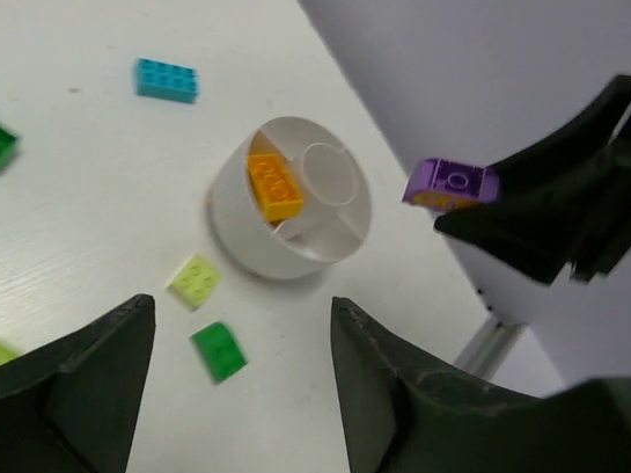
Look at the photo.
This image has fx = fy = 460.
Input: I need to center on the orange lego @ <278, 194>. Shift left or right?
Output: right
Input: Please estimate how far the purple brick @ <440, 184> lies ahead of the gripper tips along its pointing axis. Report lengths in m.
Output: 0.15 m.
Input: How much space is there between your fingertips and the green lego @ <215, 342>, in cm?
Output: Roughly 27 cm.
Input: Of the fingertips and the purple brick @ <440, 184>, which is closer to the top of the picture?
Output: The purple brick @ <440, 184> is nearer the top of the picture than the fingertips.
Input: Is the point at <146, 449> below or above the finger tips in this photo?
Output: In the photo, the point at <146, 449> is below the finger tips.
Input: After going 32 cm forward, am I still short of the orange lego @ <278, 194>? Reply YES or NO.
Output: NO
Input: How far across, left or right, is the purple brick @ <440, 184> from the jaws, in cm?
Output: Looks like 13 cm right.
